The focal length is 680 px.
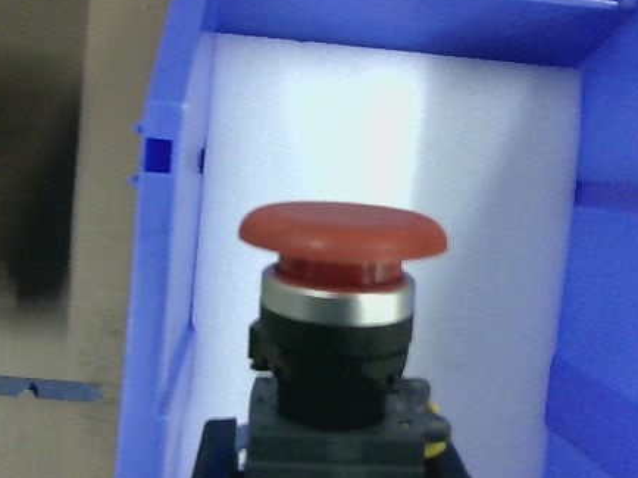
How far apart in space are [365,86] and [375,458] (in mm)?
217

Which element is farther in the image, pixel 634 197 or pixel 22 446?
pixel 22 446

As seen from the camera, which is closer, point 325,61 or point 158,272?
point 158,272

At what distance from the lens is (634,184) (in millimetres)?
284

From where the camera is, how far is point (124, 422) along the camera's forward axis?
20.8 cm

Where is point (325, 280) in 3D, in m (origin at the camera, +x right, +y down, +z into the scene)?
(0.001, 0.008, 0.130)

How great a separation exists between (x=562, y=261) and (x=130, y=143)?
216 mm

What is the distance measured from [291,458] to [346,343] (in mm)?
23

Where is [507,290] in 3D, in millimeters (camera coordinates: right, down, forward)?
(88, 24, 330)

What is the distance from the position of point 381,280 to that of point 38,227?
25.3cm

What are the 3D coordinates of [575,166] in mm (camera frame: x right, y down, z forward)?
(119, -34, 327)

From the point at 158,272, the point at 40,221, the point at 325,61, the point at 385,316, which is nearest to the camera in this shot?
the point at 385,316

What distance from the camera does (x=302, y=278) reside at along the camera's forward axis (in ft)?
0.43

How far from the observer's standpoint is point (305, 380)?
130mm

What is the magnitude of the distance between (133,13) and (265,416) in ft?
0.85

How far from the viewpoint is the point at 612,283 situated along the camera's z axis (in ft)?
0.97

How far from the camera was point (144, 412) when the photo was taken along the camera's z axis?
209 mm

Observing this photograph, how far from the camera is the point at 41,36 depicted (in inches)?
12.79

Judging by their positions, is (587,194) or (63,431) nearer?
(587,194)

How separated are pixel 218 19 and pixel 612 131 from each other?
0.18m

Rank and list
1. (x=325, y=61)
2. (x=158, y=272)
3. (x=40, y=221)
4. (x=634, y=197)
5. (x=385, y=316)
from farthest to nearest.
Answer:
(x=40, y=221) > (x=325, y=61) > (x=634, y=197) > (x=158, y=272) > (x=385, y=316)

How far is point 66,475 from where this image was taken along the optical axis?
1.146ft

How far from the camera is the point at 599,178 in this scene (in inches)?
12.18
